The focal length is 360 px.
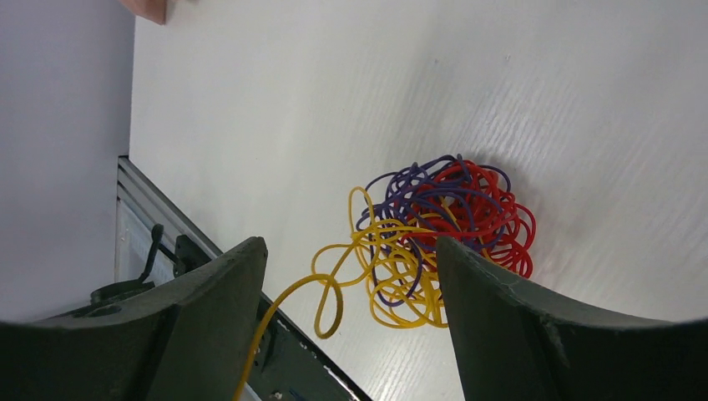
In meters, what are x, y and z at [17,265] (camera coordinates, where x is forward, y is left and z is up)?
(0.545, 0.509, -0.097)

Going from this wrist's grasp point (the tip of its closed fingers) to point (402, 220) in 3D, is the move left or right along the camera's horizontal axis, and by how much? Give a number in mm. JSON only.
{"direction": "right", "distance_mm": 30}

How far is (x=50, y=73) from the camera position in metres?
0.465

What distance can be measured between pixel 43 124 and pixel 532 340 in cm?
63.0

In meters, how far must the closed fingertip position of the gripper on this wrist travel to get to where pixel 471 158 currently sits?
0.115

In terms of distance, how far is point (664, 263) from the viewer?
0.173 metres

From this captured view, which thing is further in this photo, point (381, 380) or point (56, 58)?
point (56, 58)

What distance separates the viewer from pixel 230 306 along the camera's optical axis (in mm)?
105

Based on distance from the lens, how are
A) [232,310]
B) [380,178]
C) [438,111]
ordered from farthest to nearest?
1. [380,178]
2. [438,111]
3. [232,310]

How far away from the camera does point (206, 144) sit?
40.7 centimetres

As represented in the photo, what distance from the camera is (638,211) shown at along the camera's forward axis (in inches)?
6.94

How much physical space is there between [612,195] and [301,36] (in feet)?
0.806

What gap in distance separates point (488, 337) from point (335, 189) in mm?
217

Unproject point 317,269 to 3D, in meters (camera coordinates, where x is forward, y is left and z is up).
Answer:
(0.325, 0.031, -0.061)

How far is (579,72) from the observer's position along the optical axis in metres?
0.183

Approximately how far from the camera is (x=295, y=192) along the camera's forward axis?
32.8 centimetres

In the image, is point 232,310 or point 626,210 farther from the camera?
point 626,210

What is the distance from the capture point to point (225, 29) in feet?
1.168

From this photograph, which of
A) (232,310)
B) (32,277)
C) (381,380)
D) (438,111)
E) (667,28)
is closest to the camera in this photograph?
(232,310)

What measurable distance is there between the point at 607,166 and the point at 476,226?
0.233 ft

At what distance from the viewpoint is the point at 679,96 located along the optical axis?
0.530 ft

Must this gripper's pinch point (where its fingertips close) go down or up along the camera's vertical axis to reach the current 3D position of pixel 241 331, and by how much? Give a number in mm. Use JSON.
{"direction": "down", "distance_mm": 25}

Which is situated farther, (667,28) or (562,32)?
(562,32)

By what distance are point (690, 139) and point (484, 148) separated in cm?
9.2

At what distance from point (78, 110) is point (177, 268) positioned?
270mm

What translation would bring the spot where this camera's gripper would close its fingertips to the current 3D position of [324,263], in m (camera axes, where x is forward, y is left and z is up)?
(0.169, 0.023, -0.038)

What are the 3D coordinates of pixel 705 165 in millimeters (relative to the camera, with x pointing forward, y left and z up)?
(160, -158, 16)
